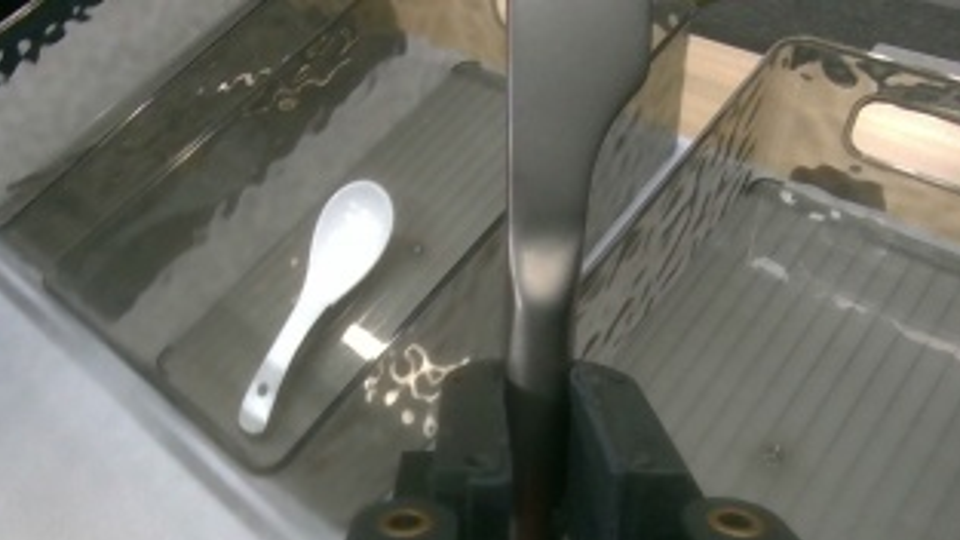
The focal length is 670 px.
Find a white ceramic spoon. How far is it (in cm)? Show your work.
Position in the image: (320, 293)
Opposite edges: (251, 434), (376, 185)
Size in pixels = sqrt((376 - 251)^2 + (434 - 185)^2) = 279 px
Actual size: about 13.5 cm
Distance = focal length * actual size / size in pixels = 670 * 13.5 / 279 = 32.4 cm
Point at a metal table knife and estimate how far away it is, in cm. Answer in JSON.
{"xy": [562, 158], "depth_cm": 8.0}
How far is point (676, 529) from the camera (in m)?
0.069
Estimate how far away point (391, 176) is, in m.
0.370
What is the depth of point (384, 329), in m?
0.321
